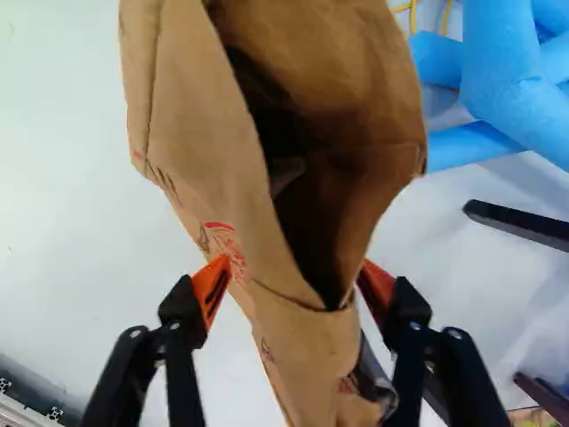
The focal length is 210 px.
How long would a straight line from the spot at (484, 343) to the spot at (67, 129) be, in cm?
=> about 91.8 cm
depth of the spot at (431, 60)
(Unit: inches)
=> about 11.5 in
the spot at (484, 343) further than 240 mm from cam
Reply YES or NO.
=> YES
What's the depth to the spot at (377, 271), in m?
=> about 0.159 m
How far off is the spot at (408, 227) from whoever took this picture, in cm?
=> about 40.6 cm
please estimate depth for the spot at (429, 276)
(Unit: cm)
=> about 44.0 cm
